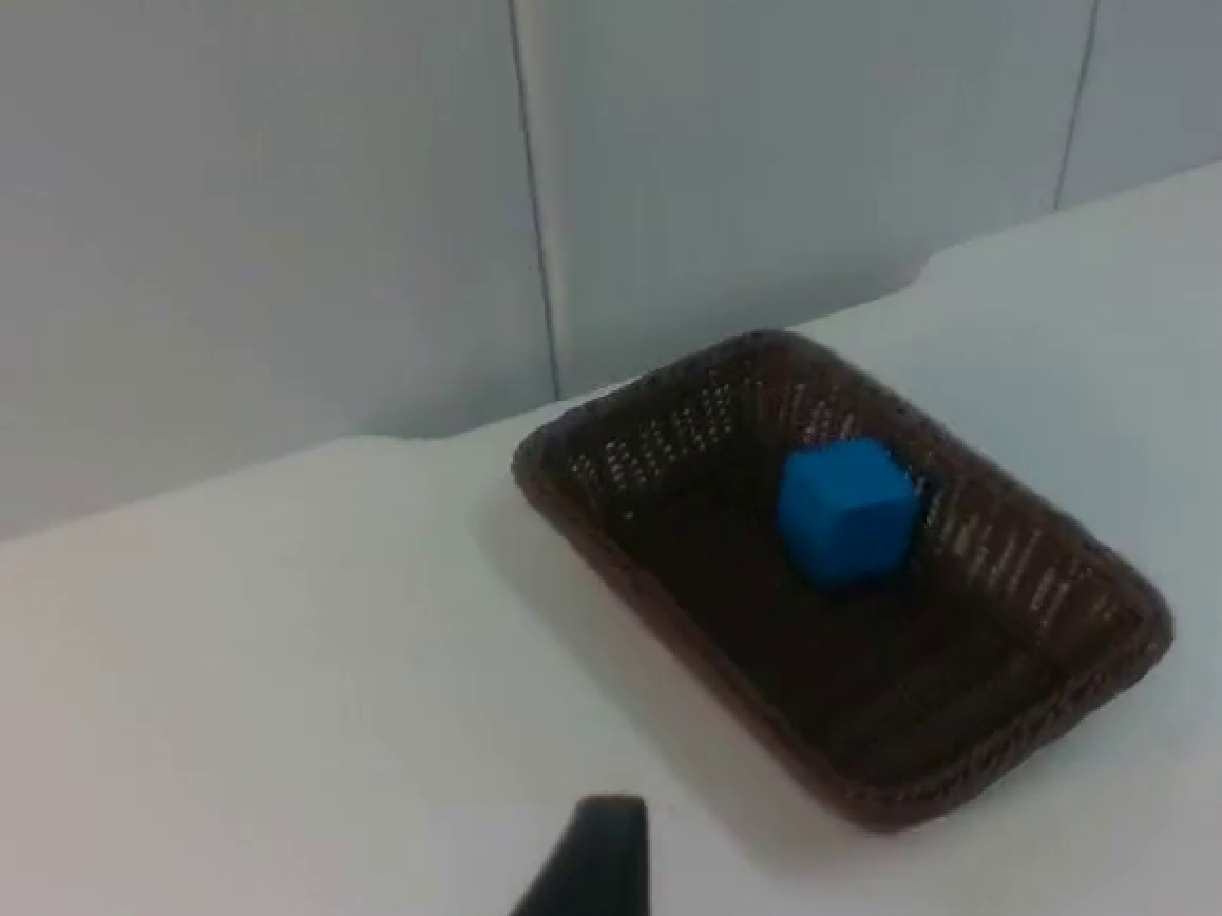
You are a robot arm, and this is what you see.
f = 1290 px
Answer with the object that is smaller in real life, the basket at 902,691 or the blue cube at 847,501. The blue cube
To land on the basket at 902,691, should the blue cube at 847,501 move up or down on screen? Down
